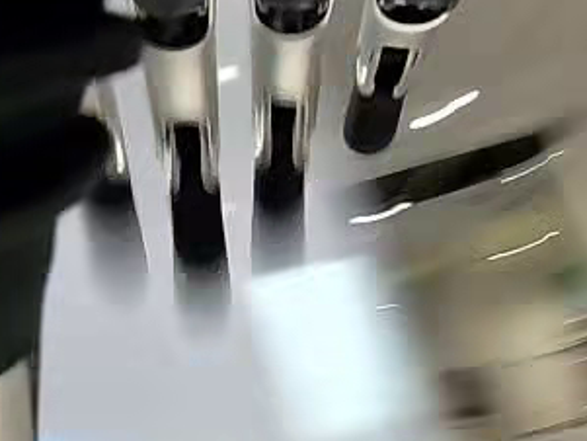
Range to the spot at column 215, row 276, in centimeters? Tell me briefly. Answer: That's 17.5 cm.
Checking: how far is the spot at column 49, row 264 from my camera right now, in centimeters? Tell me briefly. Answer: Approximately 6.8 cm.
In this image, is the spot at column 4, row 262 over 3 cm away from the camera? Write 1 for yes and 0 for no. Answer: 1
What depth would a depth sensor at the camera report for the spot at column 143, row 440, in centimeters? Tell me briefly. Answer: It's 50.5 cm away.
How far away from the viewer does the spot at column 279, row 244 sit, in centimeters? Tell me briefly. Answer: 16.8 cm.
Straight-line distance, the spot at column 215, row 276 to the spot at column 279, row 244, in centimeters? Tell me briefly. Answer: The distance is about 2.2 cm.
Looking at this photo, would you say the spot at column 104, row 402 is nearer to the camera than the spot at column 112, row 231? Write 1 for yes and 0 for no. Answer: 0
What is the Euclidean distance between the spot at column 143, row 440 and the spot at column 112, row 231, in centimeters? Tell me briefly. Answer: ~39.5 cm
